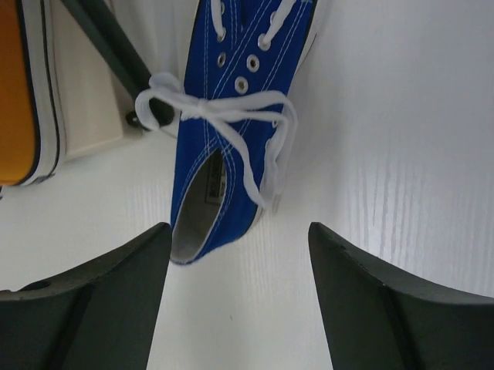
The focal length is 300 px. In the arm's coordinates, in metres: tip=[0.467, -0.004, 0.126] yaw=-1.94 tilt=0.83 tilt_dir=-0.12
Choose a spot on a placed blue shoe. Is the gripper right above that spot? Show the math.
Placed blue shoe: pixel (249, 44)
Going straight down, the gripper lands at: (273, 203)
Error right in the image ~ -0.006 m
Error up in the image ~ 0.104 m
Image right, in the arm's axes = (cos(yaw), sin(yaw)) = (cos(-1.94), sin(-1.94)) = (-0.361, -0.933)
Image up, in the arm's axes = (-sin(yaw), cos(yaw)) = (0.933, -0.361)
Move = error right * image right + error up * image up = -0.006 * (-0.361, -0.933) + 0.104 * (0.933, -0.361) = (0.099, -0.032) m
Goal = tip + move = (0.467, -0.004) + (0.099, -0.032) = (0.566, -0.036) m
Distance to move = sqrt(0.099**2 + (-0.032)**2) = 0.104 m
Lined up (within 0.02 m)? 0.104 >= 0.02, so no
